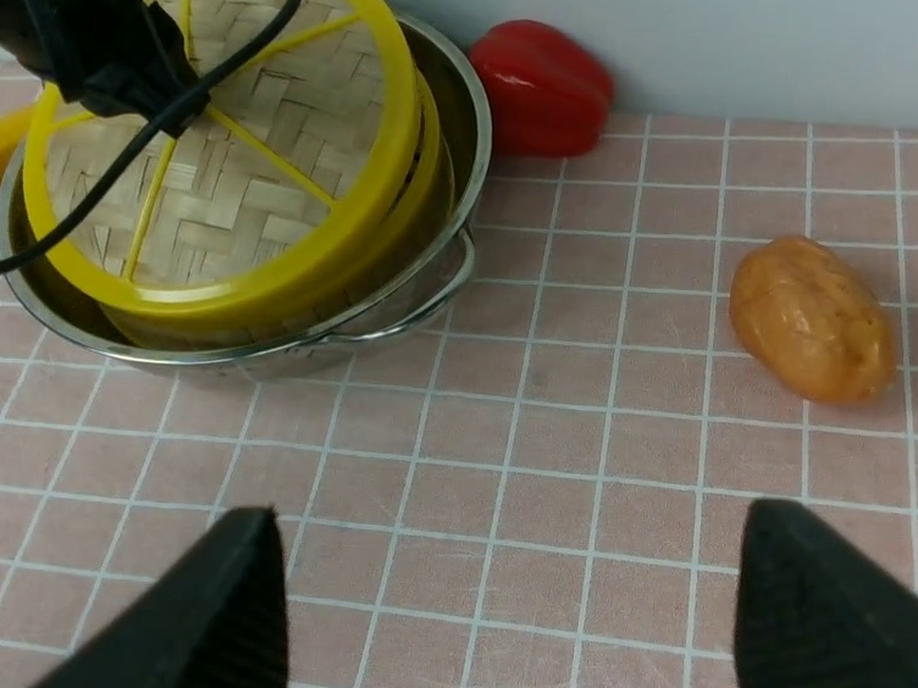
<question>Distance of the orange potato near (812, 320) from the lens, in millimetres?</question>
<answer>520 millimetres</answer>
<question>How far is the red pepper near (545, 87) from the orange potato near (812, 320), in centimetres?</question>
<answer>21.5 centimetres</answer>
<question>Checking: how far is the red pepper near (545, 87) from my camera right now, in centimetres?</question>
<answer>64.3 centimetres</answer>
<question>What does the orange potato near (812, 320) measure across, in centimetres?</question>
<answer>6.3 centimetres</answer>
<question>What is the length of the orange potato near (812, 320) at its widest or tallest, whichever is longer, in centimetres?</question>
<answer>9.3 centimetres</answer>
